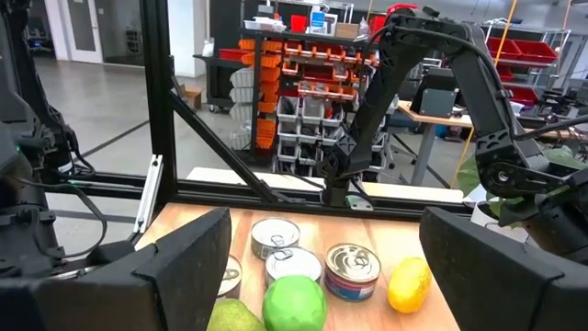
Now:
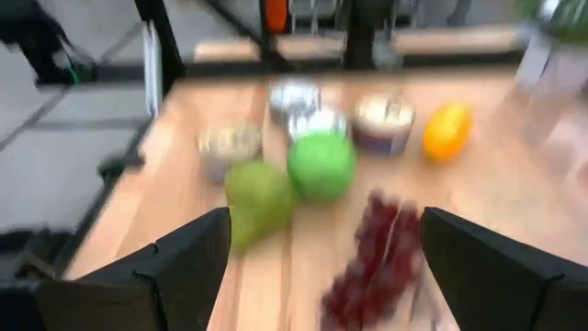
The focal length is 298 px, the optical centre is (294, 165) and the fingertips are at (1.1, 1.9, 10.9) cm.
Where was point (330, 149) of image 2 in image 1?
[305, 297]
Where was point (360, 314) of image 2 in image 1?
out of view
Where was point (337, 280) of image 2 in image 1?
out of view
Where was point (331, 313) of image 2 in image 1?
out of view
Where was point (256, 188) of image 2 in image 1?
[232, 330]
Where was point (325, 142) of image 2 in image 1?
[301, 290]
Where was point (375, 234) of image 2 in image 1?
out of view
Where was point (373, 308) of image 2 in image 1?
out of view
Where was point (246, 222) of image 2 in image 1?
out of view
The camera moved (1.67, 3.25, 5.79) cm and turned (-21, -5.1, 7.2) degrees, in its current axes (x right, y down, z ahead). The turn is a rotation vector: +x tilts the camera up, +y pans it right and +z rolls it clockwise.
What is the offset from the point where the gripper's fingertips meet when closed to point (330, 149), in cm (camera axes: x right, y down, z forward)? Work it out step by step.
In image 1: (305, 297)
Lens distortion: small
Corrected for the turn = (305, 297) rotated by (21, 5.1, -7.2) degrees = (339, 177)
Parallax in y = 177 - 149 = 28 px
Pixels from centre = 177 - 165 = 12 px
Depth = (focal length * move down - pixels from centre * move ahead) / parallax = (298 * 3.25 - 12 * 5.79) / 28 = (968.5 - 69.48) / 28 = 899.02 / 28 = 32.1 cm
Right of the camera = (x - centre x) * depth / focal length = (330 - 294) * 32.1 / 298 = 3.9 cm
Down from the camera = (y - centre y) * depth / focal length = (149 - 165) * 32.1 / 298 = -1.7 cm
Offset = (right, down, depth) - fingertips = (3.9, -1.7, 32.1) - (1.1, 1.9, 10.9) = (2.8, -3.6, 21.2) cm
Would closing now pinch that exact spot? no
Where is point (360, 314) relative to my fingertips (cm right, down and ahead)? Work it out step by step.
In image 1: out of view, so can't triangulate
Depth by eye: about 24.9 cm
Right of the camera: about 5.6 cm
Down from the camera: about 12.6 cm
Offset = (right, down, depth) - fingertips = (5.6, 12.6, 24.9) - (1.1, 1.9, 10.9) = (4.5, 10.7, 14.0) cm
Would closing now pinch that exact spot? no
